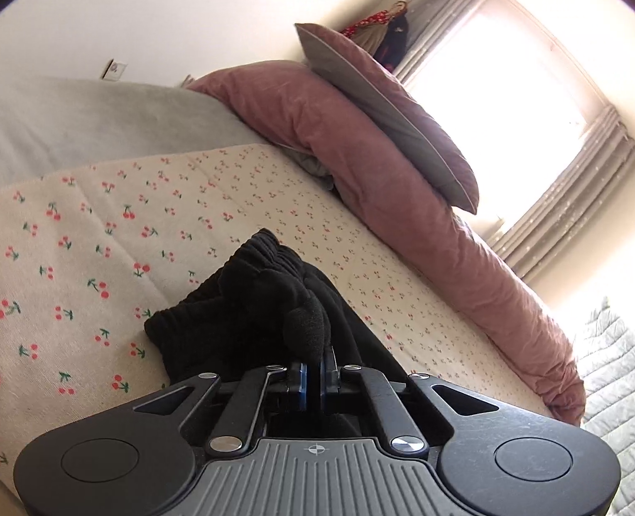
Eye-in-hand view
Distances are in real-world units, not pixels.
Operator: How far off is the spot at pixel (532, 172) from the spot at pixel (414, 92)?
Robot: Around 1.22 m.
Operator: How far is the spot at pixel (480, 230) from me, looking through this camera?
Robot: Around 2.40 m.
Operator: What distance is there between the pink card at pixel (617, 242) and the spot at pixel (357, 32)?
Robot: Not in the image.
